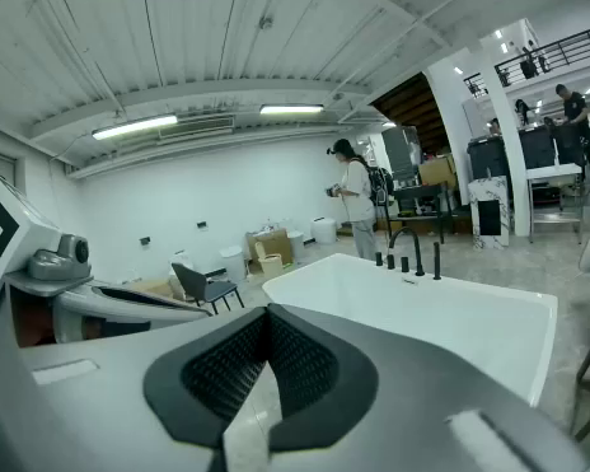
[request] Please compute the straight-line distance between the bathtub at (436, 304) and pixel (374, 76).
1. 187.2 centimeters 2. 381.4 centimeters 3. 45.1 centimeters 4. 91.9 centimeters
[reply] 2.
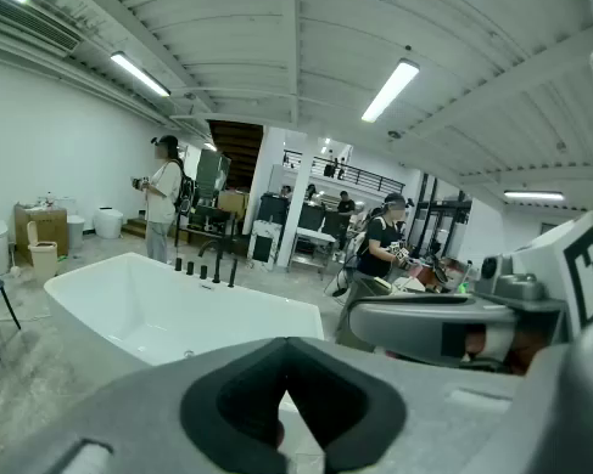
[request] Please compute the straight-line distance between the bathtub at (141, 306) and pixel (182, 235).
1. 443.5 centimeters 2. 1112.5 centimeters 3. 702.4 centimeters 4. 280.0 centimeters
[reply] 4.
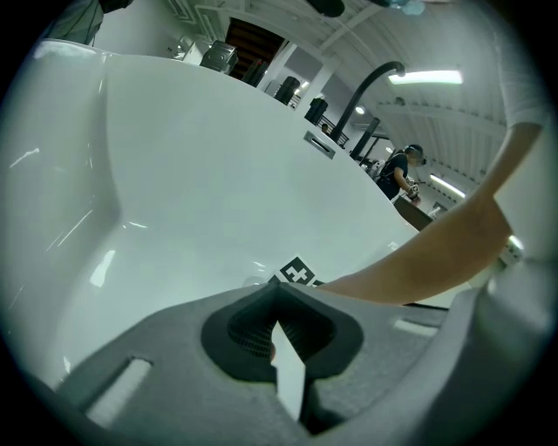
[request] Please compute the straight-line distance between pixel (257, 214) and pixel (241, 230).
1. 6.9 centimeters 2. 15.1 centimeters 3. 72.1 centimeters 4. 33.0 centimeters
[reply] 1.
